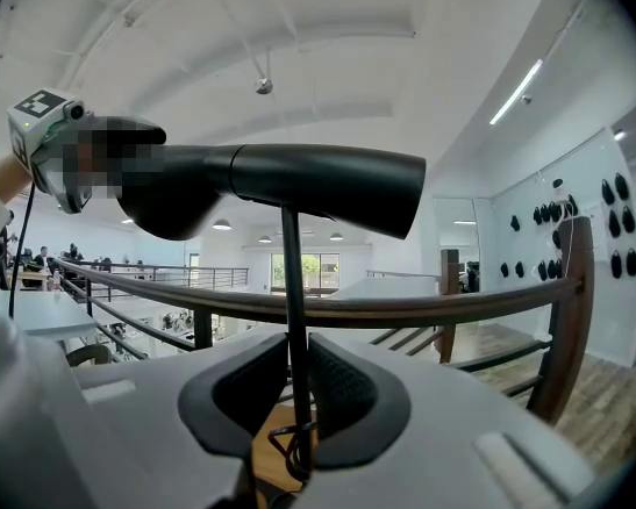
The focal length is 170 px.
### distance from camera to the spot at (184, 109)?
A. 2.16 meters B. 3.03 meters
A

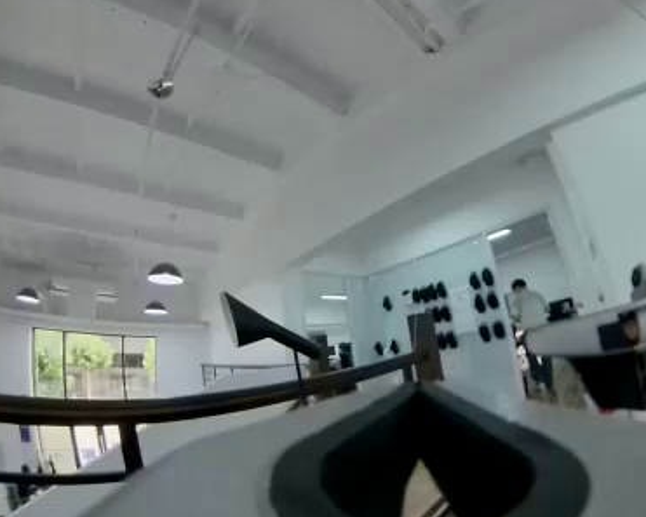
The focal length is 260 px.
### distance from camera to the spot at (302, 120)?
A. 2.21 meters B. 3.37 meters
B

